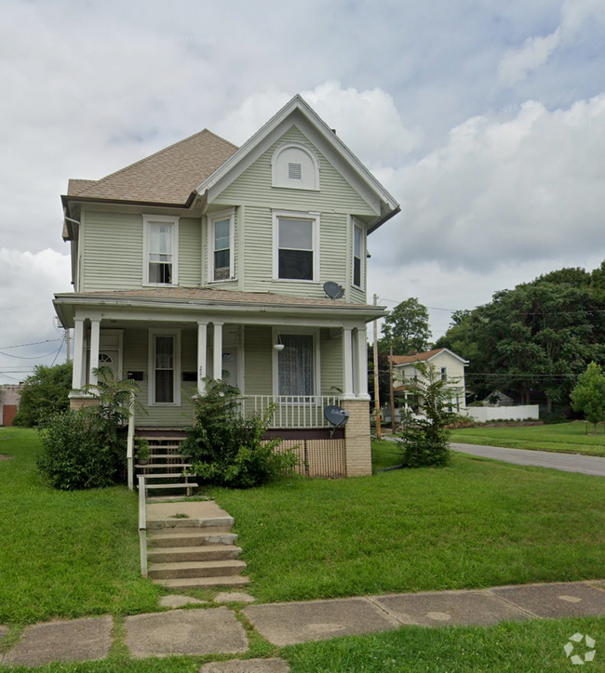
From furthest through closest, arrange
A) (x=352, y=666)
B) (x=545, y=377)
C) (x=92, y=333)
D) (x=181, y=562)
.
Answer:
(x=545, y=377)
(x=92, y=333)
(x=181, y=562)
(x=352, y=666)

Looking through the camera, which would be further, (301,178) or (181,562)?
(301,178)

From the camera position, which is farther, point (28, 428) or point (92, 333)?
point (28, 428)

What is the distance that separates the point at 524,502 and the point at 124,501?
252 inches

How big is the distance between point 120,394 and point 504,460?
43.7 ft

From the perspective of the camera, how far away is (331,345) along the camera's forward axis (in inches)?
656

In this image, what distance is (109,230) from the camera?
16.1 meters

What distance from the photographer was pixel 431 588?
6.92 m

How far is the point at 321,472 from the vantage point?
13875 millimetres

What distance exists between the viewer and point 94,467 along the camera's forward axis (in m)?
11.4

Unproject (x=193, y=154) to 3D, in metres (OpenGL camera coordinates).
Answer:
(-3.30, 5.49, -19.06)

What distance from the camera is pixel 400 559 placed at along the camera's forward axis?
25.2ft

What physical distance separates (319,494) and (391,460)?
6644 millimetres

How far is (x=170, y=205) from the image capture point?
16.1 m

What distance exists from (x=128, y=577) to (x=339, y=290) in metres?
10.1

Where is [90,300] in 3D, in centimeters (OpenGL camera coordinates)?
(-430, 73, -1282)

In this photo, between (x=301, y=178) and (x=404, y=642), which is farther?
(x=301, y=178)

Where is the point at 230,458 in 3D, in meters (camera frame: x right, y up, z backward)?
(-1.37, -2.32, -11.97)

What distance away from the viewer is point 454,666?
15.3 feet

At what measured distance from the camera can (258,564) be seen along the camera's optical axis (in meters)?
7.55

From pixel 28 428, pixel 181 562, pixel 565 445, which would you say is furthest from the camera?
pixel 28 428

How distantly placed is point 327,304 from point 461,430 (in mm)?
33688

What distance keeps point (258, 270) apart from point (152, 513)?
7866 millimetres
